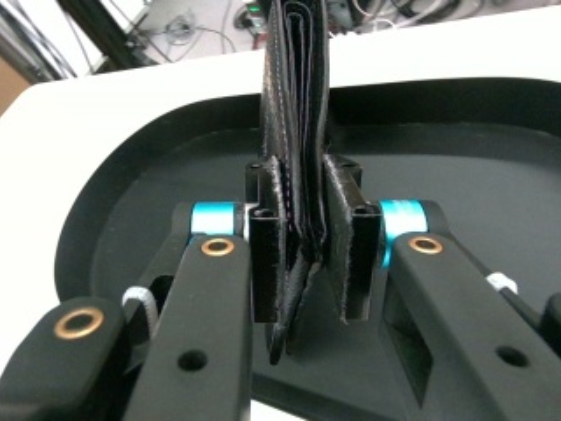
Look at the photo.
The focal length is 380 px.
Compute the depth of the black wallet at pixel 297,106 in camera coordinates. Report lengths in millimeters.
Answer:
115 mm
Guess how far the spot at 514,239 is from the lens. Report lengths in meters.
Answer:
0.152 m
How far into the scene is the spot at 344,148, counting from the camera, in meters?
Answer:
0.209 m
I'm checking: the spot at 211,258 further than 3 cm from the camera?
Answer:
yes
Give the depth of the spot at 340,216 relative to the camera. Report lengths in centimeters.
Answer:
9.3 cm
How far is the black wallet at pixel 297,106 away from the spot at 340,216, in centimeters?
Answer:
4.1 cm
